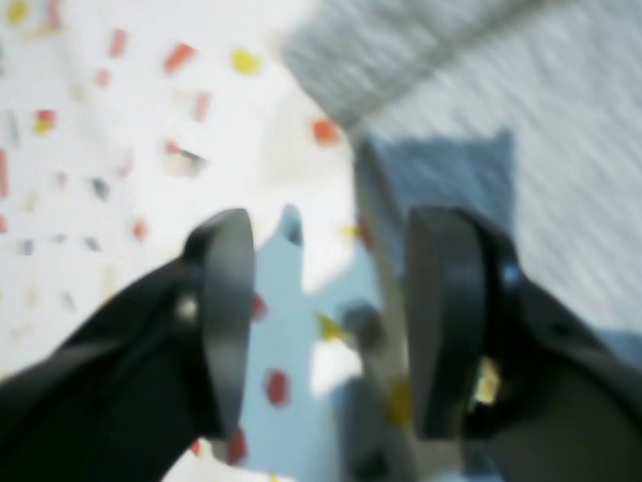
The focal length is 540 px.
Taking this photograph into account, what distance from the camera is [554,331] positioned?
8.3cm

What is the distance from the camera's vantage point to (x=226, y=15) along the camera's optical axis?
168 mm

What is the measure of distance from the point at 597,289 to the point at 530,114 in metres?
0.041

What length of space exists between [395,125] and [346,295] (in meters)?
0.046

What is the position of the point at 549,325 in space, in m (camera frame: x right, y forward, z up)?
(0.036, 0.083, -0.013)

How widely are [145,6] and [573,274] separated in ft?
0.513

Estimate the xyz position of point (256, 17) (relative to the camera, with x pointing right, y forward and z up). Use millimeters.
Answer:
(-18, 162, 63)

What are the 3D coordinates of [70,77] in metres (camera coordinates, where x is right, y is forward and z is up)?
(-0.091, 0.206, 0.059)

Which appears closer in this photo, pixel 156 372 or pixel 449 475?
pixel 156 372

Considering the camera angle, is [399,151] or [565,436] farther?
[399,151]

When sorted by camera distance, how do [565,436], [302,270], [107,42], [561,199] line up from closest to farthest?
[565,436]
[561,199]
[302,270]
[107,42]

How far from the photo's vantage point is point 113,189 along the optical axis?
0.194 meters

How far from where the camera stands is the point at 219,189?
6.64 inches

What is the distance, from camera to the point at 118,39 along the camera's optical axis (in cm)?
19.3

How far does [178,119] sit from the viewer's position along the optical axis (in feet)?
0.582

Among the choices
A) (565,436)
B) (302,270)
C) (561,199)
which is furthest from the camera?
(302,270)

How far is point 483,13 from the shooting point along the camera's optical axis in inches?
4.99

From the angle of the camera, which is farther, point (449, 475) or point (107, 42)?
point (107, 42)

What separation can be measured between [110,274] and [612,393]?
17.1 cm

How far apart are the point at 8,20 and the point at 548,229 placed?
0.220 m

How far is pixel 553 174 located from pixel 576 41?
2.8 centimetres

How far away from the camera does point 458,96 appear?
0.426ft

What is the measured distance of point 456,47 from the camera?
130mm
